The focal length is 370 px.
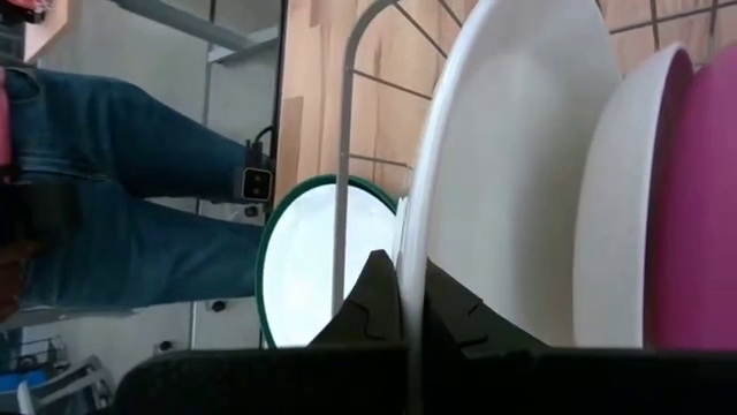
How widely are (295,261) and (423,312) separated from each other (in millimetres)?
385

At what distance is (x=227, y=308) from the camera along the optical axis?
2.038 metres

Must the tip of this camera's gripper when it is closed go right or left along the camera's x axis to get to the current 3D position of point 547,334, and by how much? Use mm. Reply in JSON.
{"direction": "right", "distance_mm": 66}

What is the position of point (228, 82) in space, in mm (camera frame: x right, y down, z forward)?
(-817, -716, 2100)

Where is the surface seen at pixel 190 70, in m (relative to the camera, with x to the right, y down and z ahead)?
(-1.122, -0.850, 2.278)

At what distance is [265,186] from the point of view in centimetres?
52.7

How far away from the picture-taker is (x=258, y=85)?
1907 millimetres

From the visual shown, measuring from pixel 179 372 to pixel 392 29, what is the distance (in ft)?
1.429

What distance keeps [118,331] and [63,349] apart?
32.8cm

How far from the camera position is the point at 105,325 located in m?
2.790

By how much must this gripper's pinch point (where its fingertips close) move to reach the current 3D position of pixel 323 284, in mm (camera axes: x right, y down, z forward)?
(-68, 67, 318)

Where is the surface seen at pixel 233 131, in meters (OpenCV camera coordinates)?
(-0.767, -0.423, 2.041)

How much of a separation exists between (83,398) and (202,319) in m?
0.812

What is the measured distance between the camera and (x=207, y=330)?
2.165 meters

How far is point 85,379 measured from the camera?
221.8 centimetres

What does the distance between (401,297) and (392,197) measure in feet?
1.075

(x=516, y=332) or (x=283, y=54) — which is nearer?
(x=516, y=332)

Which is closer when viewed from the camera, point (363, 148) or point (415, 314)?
point (415, 314)

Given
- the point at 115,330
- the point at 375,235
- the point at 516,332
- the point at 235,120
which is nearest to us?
the point at 516,332

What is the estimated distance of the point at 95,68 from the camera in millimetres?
2942

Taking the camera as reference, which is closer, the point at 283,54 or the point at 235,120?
the point at 283,54

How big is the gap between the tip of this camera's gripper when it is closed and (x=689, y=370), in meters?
0.077

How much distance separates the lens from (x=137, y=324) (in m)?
2.564

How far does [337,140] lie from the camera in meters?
0.463

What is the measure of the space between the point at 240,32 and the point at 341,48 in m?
1.823

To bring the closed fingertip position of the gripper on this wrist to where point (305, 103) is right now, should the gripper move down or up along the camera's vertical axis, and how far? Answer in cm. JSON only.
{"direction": "up", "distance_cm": 16.1}

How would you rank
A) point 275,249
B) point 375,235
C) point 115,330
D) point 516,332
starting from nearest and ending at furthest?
point 516,332
point 375,235
point 275,249
point 115,330
